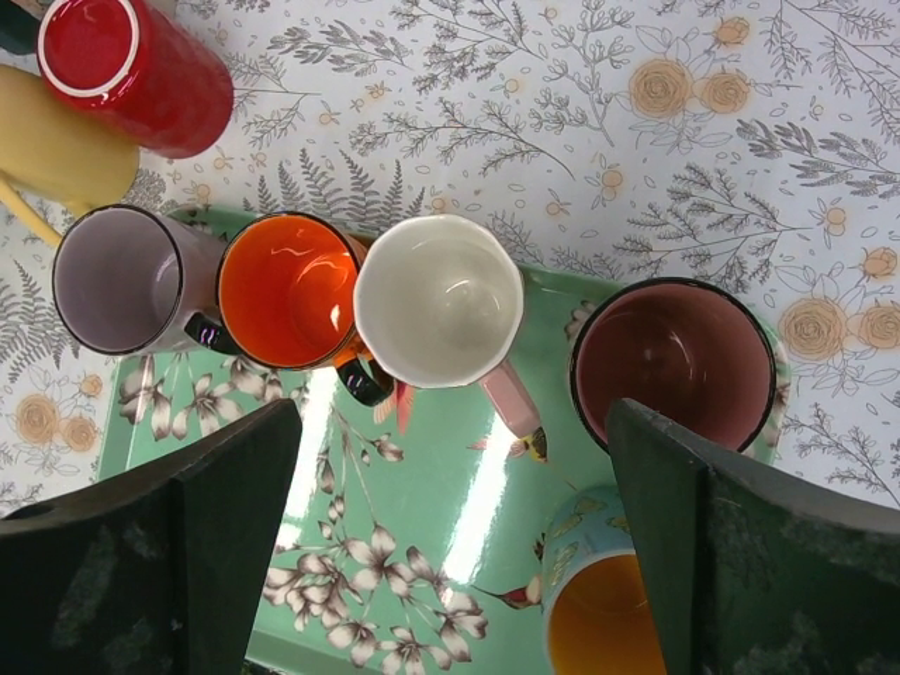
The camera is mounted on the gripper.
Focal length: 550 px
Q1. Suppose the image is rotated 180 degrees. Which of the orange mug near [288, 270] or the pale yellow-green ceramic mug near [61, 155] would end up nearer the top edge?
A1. the orange mug

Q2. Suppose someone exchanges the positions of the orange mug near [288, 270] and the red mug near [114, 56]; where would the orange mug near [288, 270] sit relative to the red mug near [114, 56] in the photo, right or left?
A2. left

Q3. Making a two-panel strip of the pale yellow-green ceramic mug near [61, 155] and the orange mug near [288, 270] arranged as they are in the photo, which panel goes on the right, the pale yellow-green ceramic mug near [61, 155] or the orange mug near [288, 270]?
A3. the orange mug

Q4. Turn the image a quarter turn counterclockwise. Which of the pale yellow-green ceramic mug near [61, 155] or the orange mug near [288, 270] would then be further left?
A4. the pale yellow-green ceramic mug

